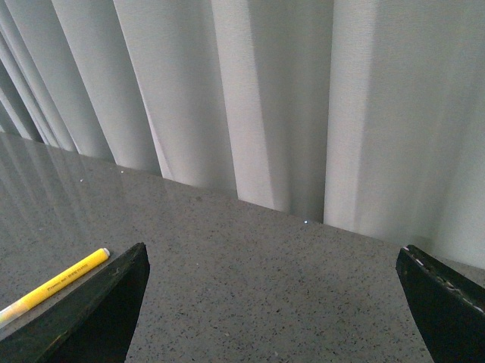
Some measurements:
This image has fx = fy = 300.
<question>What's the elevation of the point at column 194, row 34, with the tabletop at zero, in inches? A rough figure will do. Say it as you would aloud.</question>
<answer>Nine inches</answer>
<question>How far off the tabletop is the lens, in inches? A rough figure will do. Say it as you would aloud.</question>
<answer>Ten inches</answer>
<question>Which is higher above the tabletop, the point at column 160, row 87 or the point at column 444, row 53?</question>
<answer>The point at column 444, row 53</answer>
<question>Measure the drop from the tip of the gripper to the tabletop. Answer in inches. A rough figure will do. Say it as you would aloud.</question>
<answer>Seven inches</answer>
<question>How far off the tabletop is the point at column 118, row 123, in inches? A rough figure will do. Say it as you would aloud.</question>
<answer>Four inches</answer>
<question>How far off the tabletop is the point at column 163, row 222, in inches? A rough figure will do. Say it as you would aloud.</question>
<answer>Zero inches</answer>
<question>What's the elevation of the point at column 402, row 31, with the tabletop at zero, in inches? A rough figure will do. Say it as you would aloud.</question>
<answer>Nine inches</answer>
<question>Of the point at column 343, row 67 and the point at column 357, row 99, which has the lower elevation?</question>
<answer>The point at column 357, row 99</answer>
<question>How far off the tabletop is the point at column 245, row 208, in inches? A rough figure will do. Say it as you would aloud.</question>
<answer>Zero inches</answer>
